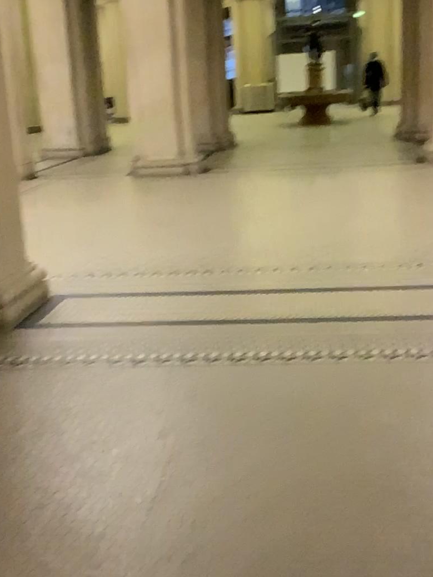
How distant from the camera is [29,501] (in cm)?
300

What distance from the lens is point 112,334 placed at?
192 inches

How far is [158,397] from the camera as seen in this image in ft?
12.9

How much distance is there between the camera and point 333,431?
348 cm

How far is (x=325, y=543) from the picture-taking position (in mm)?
2642

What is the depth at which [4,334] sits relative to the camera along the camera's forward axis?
500cm

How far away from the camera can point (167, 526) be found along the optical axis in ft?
9.15

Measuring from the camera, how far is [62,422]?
3.69 metres
